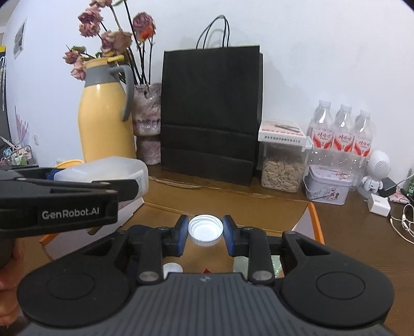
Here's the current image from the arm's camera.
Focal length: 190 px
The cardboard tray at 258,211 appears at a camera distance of 31 cm.
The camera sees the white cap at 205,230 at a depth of 13 cm.
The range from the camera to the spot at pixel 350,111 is 38 cm.
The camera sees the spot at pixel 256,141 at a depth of 42 cm.
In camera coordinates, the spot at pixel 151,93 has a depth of 47 cm.
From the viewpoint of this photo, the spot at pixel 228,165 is 47 cm away.
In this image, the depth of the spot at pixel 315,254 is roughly 7 cm.
